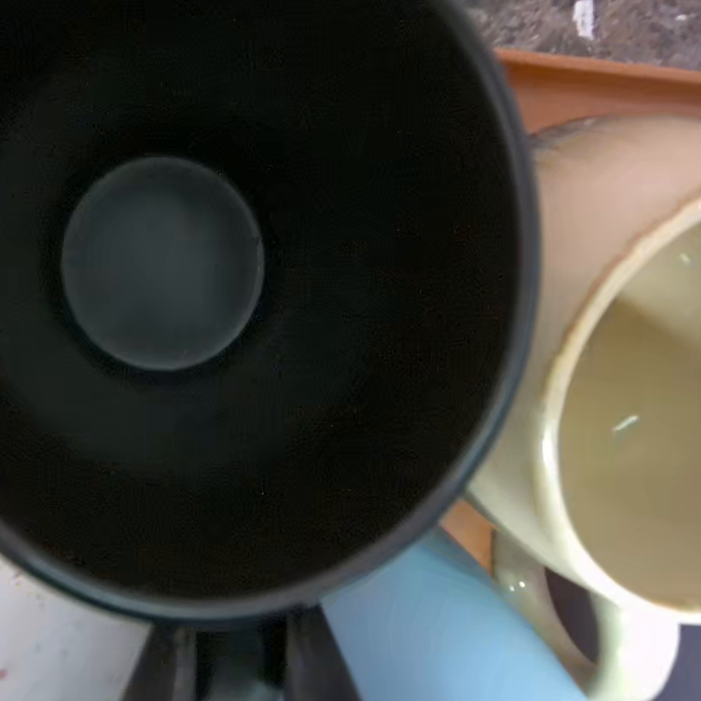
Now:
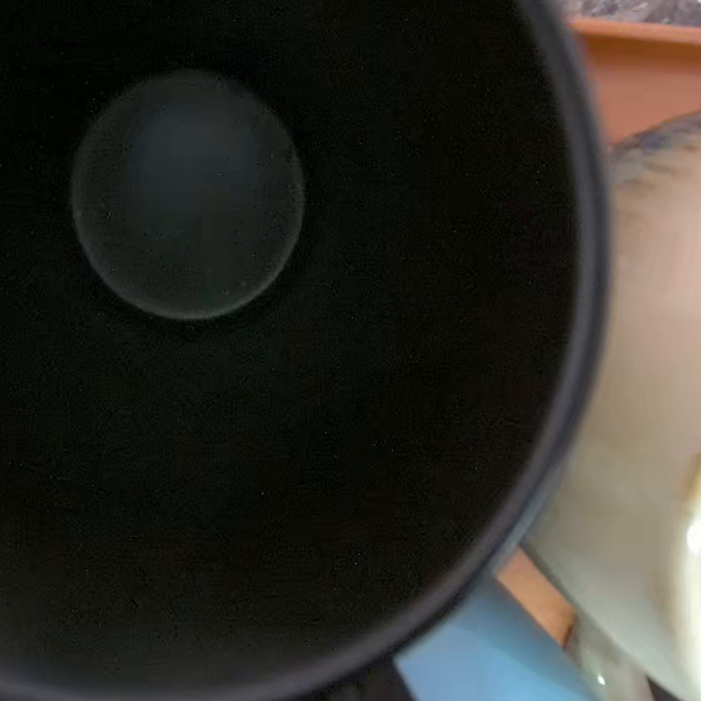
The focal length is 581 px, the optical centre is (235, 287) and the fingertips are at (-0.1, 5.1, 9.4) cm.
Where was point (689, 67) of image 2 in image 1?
[570, 87]
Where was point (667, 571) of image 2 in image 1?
[531, 454]
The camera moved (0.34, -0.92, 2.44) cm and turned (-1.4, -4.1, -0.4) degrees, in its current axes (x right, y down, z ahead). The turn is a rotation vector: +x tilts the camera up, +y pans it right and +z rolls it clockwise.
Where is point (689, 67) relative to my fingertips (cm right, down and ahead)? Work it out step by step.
In image 1: (570, 87)
Lens distortion: small
Corrected for the turn = (570, 87) rotated by (1.4, 4.1, 0.4) degrees = (633, 64)
Shift in x = 633 - 689 = -56 px
Pixels from centre = 633 - 235 = 398 px
Depth = (focal length · move right - pixels from centre · move ahead) / shift = (581 · 0.34 - 398 · 2.44) / (-56) = (197.54 - 971.12) / (-56) = -773.58 / (-56) = 13.8 cm
Right of the camera ≈ 10.8 cm
Down from the camera ≈ -4.9 cm
From the fingertips = (right, down, depth) - fingertips = (10.8, -4.9, 13.8) - (-0.1, 5.1, 9.4) = (10.9, -10.0, 4.4) cm
Would the fingertips close on that exact spot? no
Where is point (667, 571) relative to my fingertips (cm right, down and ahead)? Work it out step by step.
In image 1: (531, 454)
Lens distortion: small
Corrected for the turn = (531, 454) rotated by (1.4, 4.1, 0.4) degrees = (582, 447)
Shift in y = 447 - 571 = -124 px
Pixels from centre = 447 - 287 = 160 px
Depth = (focal length · move down - pixels from centre · move ahead) / shift = (581 · (-0.92) - 160 · 2.44) / (-124) = (-534.52 - 390.4) / (-124) = -924.92 / (-124) = 7.5 cm
Right of the camera ≈ 5.6 cm
Down from the camera ≈ 3.4 cm
From the fingertips = (right, down, depth) - fingertips = (5.6, 3.4, 7.5) - (-0.1, 5.1, 9.4) = (5.7, -1.7, -1.9) cm
Would the fingertips close on that exact spot? no
